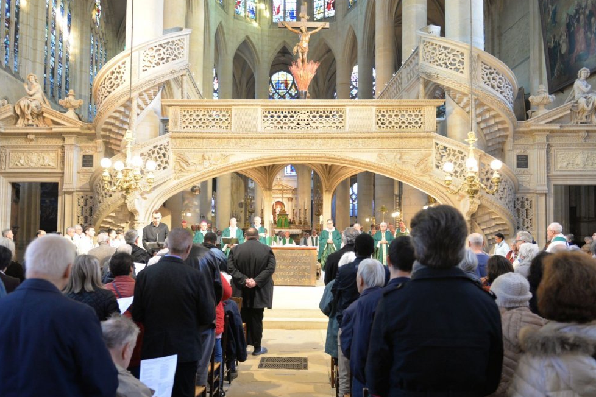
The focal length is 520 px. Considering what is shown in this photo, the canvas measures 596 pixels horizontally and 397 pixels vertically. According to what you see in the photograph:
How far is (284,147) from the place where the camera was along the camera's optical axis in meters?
12.7

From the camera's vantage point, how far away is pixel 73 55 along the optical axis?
22756mm

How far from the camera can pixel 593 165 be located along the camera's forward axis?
13265 mm

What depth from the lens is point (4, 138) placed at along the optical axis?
1341 centimetres

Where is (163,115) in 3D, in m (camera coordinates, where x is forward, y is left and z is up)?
(15.60, 4.01, 2.48)

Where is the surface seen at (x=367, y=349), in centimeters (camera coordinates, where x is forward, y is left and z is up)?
(255, -34, -74)

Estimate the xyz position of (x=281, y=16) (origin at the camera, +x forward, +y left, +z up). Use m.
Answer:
(31.29, 0.97, 10.75)

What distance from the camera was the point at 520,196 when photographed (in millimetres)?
12997

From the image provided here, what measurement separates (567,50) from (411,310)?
17.7 metres

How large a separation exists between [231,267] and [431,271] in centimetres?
493

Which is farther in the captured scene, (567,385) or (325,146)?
(325,146)

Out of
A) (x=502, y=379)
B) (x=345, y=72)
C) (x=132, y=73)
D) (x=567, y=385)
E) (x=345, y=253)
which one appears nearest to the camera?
(x=567, y=385)

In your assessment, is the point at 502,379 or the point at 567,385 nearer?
the point at 567,385

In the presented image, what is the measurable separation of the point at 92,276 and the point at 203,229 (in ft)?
24.1

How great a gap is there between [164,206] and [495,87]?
9.81m

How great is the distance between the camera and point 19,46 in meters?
17.7

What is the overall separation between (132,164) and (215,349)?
21.3 ft

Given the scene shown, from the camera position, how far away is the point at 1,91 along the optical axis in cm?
1554

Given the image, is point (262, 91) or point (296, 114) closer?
point (296, 114)

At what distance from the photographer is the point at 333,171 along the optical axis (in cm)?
1895

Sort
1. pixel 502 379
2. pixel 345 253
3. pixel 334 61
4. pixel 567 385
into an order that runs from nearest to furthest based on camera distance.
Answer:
pixel 567 385
pixel 502 379
pixel 345 253
pixel 334 61

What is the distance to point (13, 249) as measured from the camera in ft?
14.0

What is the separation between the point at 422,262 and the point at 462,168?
10649 mm
